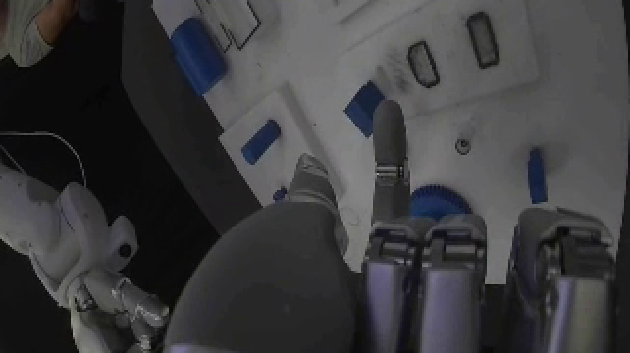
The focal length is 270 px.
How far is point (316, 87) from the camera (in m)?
0.212
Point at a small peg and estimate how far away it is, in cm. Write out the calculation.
Position in the image: (362, 106)
Opposite edges: (356, 126), (370, 84)
Apparent span = sqrt((370 - 356)^2 + (126 - 84)^2) = 44 px
Physical span ≈ 2.6 cm
Depth = focal length * physical span / apparent span = 270 * 2.6 / 44 = 16.0 cm
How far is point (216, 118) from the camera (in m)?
0.321
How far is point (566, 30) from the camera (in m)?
0.100
